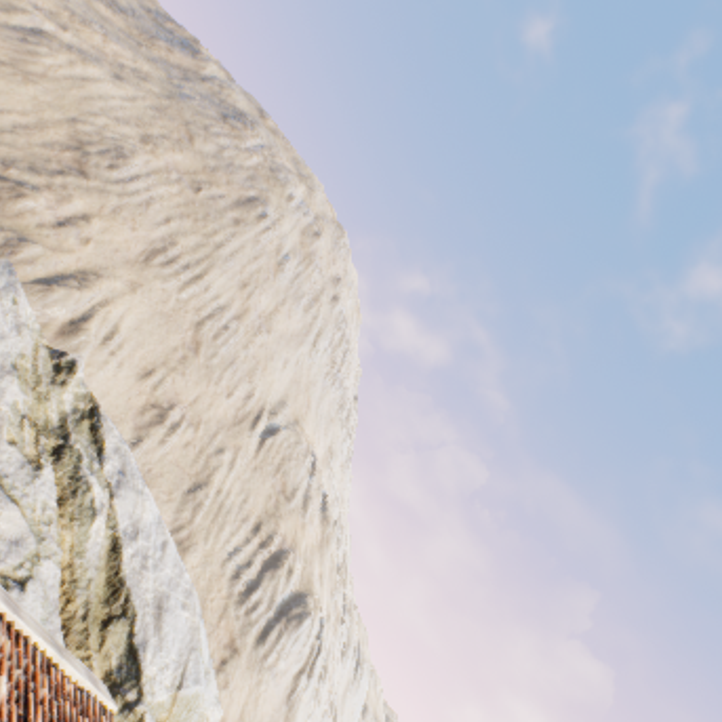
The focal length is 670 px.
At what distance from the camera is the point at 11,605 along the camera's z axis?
22.2 ft

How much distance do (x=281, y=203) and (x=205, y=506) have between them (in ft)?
126

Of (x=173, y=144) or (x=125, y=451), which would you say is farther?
(x=173, y=144)

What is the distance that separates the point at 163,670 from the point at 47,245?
90.4ft

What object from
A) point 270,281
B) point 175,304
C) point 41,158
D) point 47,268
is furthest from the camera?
point 270,281

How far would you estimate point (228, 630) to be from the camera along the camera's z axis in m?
37.0

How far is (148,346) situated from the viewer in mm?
42473

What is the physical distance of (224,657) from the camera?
35491 millimetres

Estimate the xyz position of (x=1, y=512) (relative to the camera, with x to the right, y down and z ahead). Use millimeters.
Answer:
(-6905, 2958, 12744)

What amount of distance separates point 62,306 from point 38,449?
22187 mm

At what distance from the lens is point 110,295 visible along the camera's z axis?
132 feet

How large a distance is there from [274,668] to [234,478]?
1290cm

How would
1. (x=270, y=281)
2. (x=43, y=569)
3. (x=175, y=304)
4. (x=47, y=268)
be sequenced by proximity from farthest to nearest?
(x=270, y=281) > (x=175, y=304) > (x=47, y=268) > (x=43, y=569)

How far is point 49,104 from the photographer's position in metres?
44.3

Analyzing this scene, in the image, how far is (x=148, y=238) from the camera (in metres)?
46.9

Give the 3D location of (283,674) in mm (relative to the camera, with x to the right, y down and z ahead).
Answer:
(-4992, 19497, 39643)

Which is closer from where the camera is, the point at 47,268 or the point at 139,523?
the point at 139,523

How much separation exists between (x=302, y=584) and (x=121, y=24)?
52870 mm

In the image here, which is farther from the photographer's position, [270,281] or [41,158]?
[270,281]

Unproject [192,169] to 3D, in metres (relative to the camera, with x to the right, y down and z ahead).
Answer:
(-13.81, -15.02, 57.21)

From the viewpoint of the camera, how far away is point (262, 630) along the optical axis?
3992 cm

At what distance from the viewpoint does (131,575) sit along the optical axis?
51.3ft

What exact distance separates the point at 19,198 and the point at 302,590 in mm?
29580
